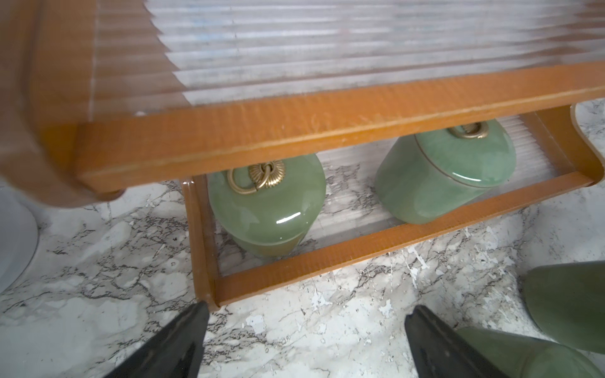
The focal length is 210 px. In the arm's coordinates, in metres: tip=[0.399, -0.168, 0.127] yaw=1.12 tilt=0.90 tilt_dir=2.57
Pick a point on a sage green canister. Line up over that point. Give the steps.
Sage green canister: pixel (440, 167)
Going straight down, the gripper lands at: (287, 303)
Offset right in the picture: about 0.098 m
Offset up in the picture: about 0.083 m
Picture right, in the arm's axes = (cos(yaw), sin(yaw)) = (cos(1.12), sin(1.12)) = (0.436, 0.900)
Picture up, in the arm's axes = (-sin(yaw), cos(yaw)) = (-0.900, 0.436)
Move = offset right * picture right + offset up * picture up = 0.098 * (0.436, 0.900) + 0.083 * (-0.900, 0.436) = (-0.032, 0.124) m
New position = tip + move = (0.399, -0.168) + (-0.032, 0.124) = (0.367, -0.044) m
Length of the move = sqrt((-0.032)^2 + 0.124^2) = 0.128 m
Lined up already (within 0.02 m)? 0.128 >= 0.02, so no
